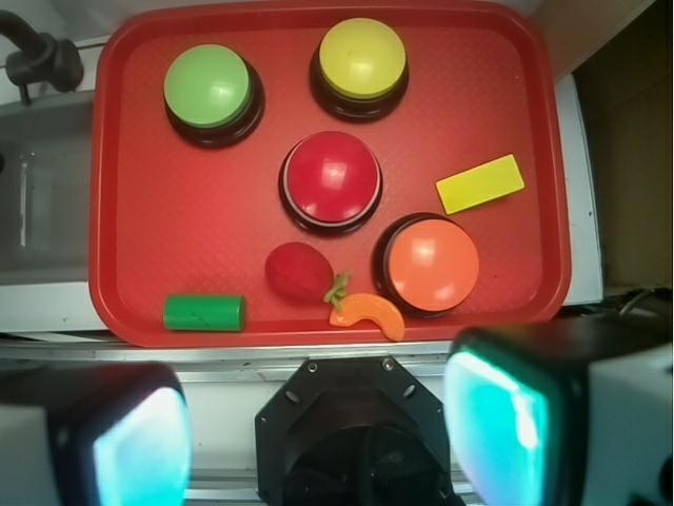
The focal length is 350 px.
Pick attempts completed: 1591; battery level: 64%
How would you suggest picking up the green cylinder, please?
Grip it gently across its curved sides.
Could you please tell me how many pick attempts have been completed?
1591 pick attempts
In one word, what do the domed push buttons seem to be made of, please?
Plastic
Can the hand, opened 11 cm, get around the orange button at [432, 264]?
yes
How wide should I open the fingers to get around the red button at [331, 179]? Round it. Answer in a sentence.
Width-wise, the red button at [331, 179] comes in at 8 cm.
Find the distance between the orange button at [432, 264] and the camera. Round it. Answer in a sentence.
The orange button at [432, 264] has a depth from the camera of 26 cm.
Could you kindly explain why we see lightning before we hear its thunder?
Light travels through air much faster than sound does, so the flash reaches us first.
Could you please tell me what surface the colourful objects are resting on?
They are resting on a red tray with rounded corners.
